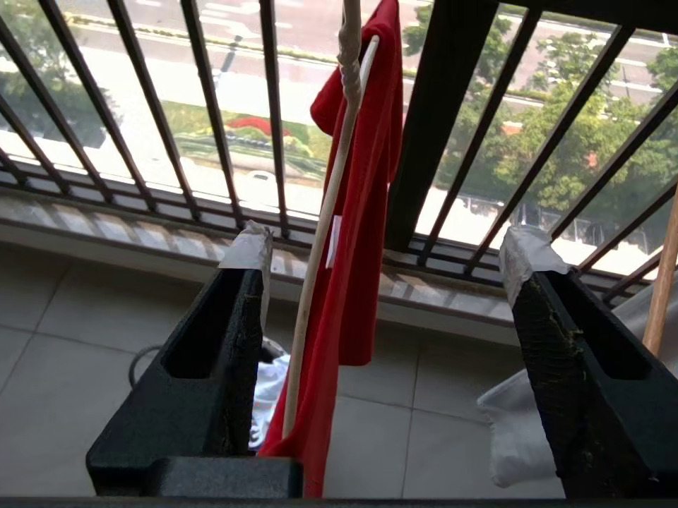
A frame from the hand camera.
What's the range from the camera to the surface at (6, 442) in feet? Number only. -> 4.6
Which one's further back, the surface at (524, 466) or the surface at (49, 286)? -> surface at (49, 286)
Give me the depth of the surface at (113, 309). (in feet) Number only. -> 5.1
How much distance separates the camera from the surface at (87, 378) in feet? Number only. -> 4.8
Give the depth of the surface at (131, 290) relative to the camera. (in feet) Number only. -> 5.2
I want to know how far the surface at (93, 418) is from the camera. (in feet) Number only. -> 4.6
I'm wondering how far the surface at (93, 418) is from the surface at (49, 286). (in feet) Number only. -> 1.7
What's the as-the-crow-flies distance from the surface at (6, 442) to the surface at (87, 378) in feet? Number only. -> 0.9
